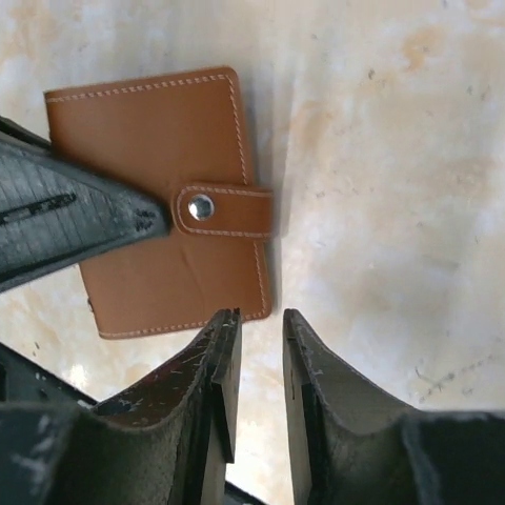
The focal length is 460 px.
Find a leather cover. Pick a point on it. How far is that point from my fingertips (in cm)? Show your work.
Where the fingertips would meet: at (258, 318), depth ≈ 14.9 cm
Leather cover: at (154, 130), depth ≈ 17.3 cm
Forward = object depth − fingertip depth = 17.3 − 14.9 = 2.4 cm
Right of the fingertips ≈ -4.0 cm
Down from the fingertips ≈ -6.8 cm
Distance = √(forward² + right² + down²) = √(2.4² + (-4.0)² + (-6.8)²) = 8.2 cm
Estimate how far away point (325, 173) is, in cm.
18.1
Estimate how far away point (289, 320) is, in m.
0.138
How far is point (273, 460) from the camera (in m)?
0.214
